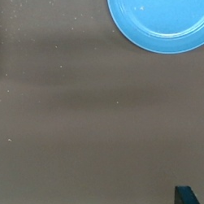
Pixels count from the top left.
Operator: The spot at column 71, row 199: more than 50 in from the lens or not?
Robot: No.
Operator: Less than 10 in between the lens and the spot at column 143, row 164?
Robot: No.
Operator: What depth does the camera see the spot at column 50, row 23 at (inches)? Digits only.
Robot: 20.2
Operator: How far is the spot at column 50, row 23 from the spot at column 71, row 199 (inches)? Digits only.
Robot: 14.2
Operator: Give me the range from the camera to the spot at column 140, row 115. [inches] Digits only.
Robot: 22.8
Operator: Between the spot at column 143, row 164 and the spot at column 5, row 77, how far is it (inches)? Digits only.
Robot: 12.1
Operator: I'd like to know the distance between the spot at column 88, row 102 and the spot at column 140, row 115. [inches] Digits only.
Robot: 3.9
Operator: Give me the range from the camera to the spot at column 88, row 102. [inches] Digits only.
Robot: 22.5
